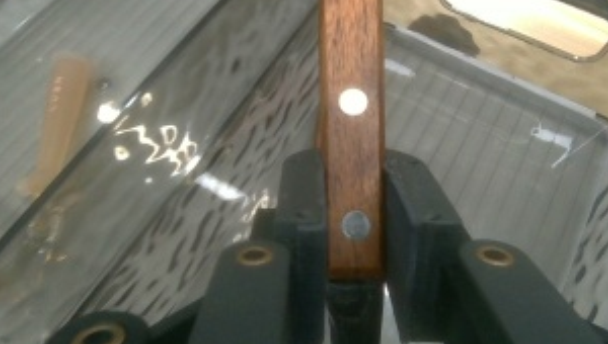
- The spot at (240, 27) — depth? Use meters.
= 0.20
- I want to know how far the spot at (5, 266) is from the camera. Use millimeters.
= 148
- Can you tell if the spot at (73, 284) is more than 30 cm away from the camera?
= No
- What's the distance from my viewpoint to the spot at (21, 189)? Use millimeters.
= 231
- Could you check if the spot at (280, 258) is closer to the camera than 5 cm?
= No
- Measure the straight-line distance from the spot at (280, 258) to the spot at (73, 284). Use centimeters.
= 16
